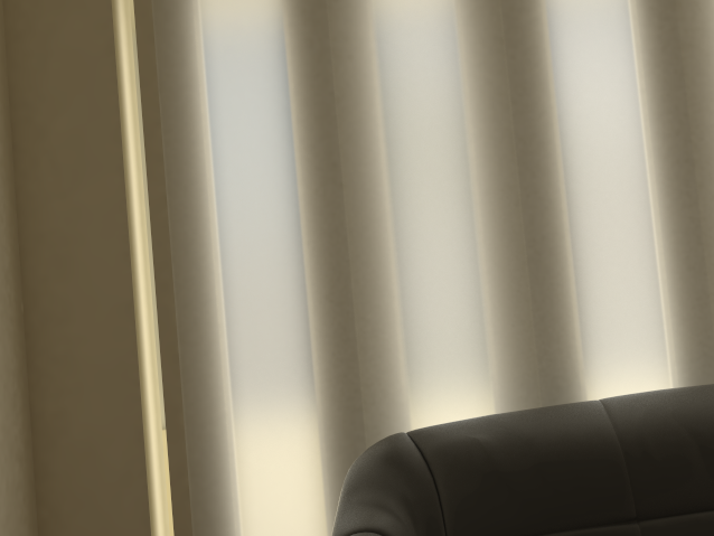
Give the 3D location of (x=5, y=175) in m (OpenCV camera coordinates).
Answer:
(-1.09, -0.29, 3.11)

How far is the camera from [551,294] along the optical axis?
3.06 m

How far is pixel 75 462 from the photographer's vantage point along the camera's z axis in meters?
3.16

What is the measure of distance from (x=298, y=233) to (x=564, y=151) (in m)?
0.87

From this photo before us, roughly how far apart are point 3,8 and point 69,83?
33 centimetres

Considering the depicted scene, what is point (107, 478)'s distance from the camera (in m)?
3.16

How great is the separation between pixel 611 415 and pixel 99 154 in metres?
1.75

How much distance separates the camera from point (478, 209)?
308 cm

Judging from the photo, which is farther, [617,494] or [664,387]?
[664,387]

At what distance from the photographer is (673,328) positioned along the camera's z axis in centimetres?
304

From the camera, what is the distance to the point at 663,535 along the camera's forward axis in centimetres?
260

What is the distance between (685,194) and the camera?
9.98ft

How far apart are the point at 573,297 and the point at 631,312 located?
19 centimetres

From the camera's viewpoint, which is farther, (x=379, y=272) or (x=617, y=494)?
(x=379, y=272)

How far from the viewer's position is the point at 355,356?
3095mm

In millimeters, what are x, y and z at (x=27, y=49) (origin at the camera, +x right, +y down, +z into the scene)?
(-1052, -698, 3177)

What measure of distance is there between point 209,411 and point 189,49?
3.72 feet

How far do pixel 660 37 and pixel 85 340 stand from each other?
204 cm

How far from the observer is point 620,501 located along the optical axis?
2.63 metres

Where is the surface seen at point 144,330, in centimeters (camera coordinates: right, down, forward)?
(-68, 20, 325)

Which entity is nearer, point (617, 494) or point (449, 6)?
point (617, 494)
